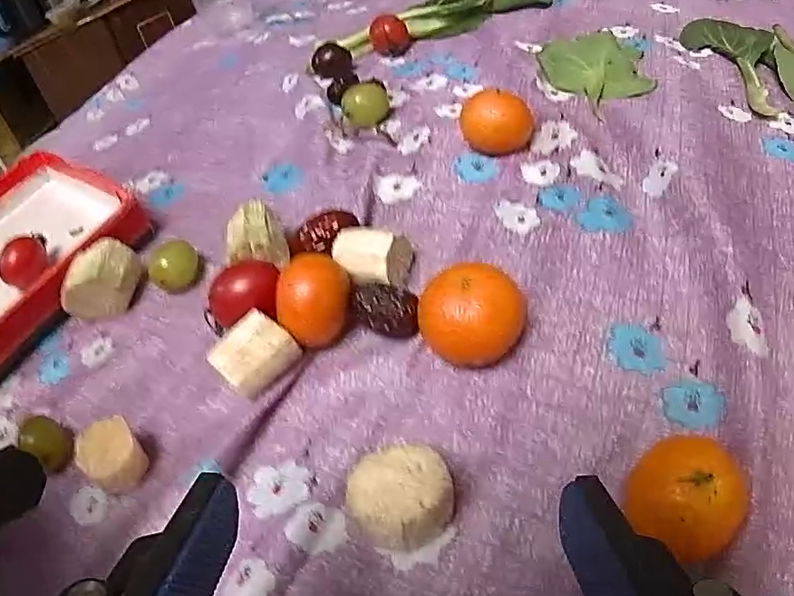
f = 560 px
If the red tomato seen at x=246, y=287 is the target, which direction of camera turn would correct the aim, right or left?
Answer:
left
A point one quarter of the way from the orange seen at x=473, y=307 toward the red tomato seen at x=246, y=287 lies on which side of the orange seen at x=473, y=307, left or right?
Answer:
left
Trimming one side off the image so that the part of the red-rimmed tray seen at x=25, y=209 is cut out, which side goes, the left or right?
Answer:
left
